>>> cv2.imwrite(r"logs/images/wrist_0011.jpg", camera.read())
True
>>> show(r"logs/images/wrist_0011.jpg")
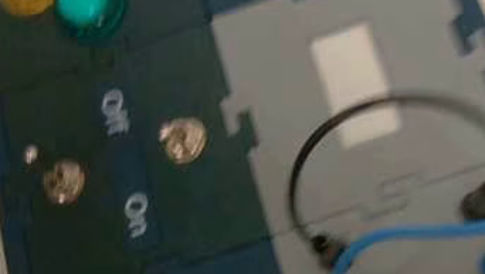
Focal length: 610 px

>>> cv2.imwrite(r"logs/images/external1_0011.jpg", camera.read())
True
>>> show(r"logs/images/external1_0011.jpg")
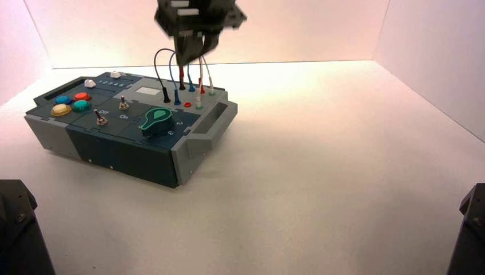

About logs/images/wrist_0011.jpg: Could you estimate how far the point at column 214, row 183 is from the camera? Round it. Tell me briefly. That's 10 inches.
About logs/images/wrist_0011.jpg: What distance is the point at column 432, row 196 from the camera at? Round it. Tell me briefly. Close to 9 inches.
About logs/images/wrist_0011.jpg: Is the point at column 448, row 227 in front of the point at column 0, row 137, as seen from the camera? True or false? True
